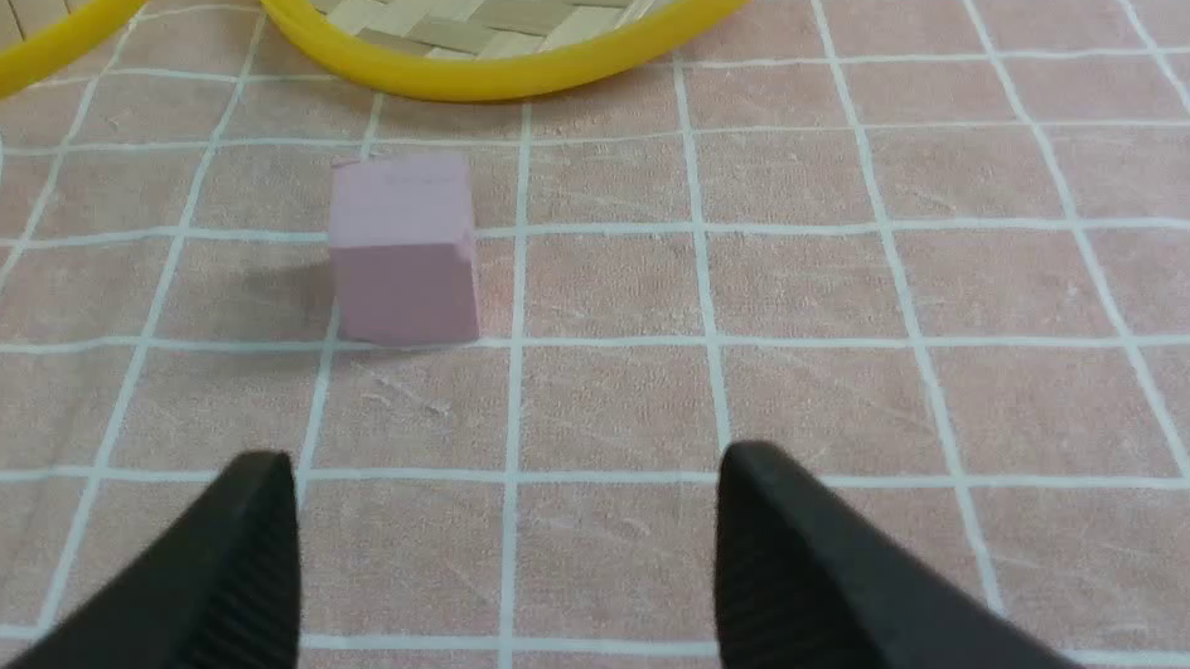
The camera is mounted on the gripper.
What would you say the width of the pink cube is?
3.4 cm
